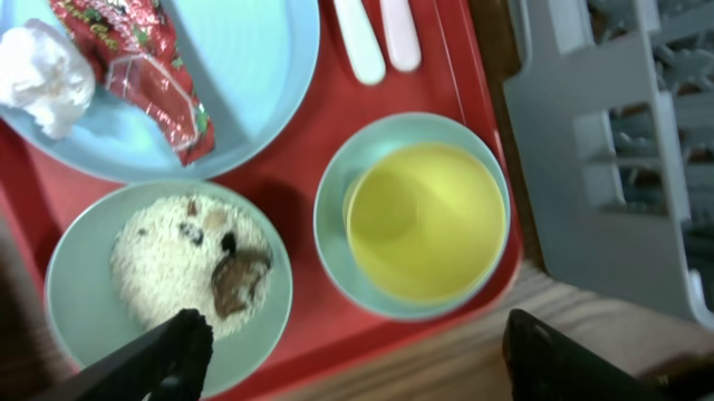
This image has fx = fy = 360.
- Which direction, right or left, gets the pale blue plate @ 249,39 over to the white tissue wad?
- Left.
- Move the red snack wrapper, not the camera: which way, horizontally, gets it centred in the image?
- Right.
- If we drive the gripper forward 4 in, do the fingertips go past the point where they'd be even with the red snack wrapper? True or false?
- False.
- Does a forward move of 2.8 in take the gripper's fingertips past the pale blue plate @ 249,39? True or false?
- False.
